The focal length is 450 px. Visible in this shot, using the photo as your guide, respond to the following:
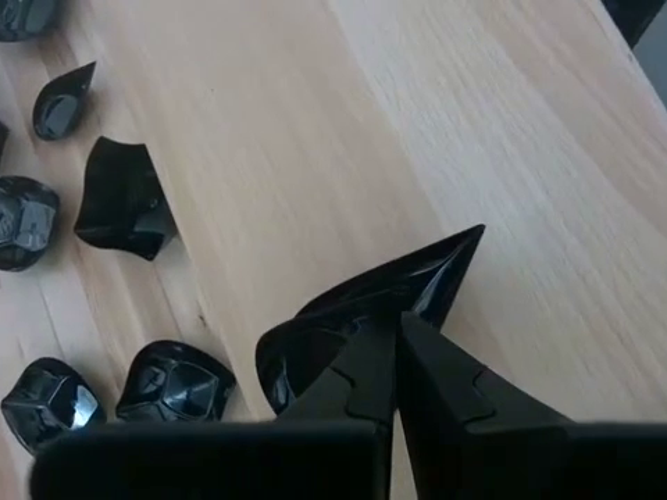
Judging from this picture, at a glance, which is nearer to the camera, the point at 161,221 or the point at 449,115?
the point at 449,115

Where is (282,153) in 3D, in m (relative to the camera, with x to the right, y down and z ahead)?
(-0.022, -0.042, 0.196)

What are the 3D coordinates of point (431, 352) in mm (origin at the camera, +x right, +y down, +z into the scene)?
(18, 18, 81)

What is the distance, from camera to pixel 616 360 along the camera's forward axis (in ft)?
0.500

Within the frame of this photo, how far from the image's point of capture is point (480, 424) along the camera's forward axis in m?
0.057

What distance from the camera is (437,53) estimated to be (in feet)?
0.583

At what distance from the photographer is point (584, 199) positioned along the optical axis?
0.158 meters

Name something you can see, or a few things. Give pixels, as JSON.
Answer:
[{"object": "teardrop-shaped mini plate", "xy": [371, 313]}]

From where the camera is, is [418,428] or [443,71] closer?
[418,428]

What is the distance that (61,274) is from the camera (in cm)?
42.0

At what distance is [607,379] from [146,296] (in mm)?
350

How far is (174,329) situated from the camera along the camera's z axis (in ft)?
1.251

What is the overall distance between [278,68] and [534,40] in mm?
105

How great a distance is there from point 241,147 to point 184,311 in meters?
0.219

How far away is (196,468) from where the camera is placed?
0.036 m

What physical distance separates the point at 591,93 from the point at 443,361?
0.135 metres

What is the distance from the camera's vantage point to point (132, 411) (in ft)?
1.178
